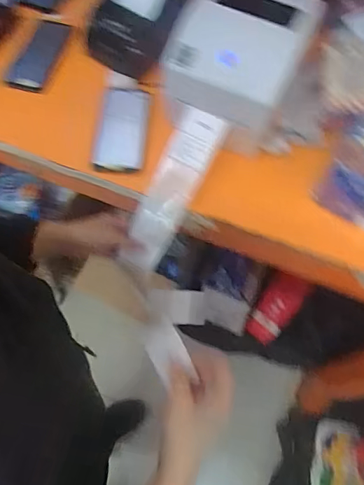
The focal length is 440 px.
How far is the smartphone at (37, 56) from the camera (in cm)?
80.4
